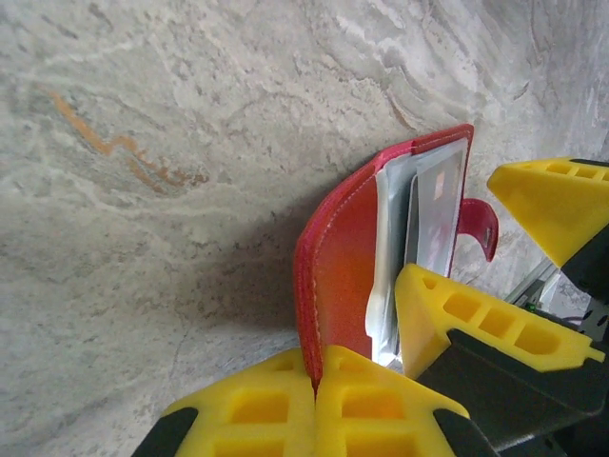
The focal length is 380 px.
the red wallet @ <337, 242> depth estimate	4.0 inches.
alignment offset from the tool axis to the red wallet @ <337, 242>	0.2 inches to the right, 0.9 inches up.
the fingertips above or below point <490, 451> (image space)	Above.
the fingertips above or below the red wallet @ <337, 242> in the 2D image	Below.
